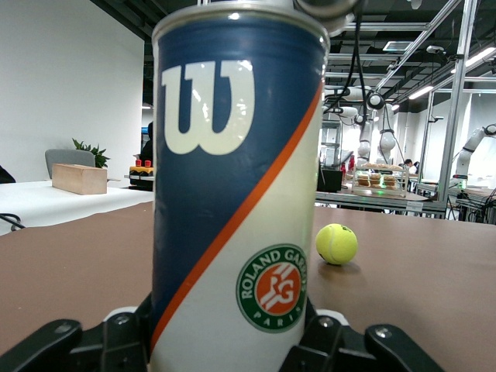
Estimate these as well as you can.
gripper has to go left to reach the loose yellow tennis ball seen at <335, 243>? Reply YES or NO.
NO

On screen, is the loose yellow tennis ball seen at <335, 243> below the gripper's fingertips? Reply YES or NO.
NO

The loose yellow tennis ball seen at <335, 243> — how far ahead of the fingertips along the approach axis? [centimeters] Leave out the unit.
30.4

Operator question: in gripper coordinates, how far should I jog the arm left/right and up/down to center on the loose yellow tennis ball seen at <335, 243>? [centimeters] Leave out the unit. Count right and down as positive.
(14.4, 5.0)

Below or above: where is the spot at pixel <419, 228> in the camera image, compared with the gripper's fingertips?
above

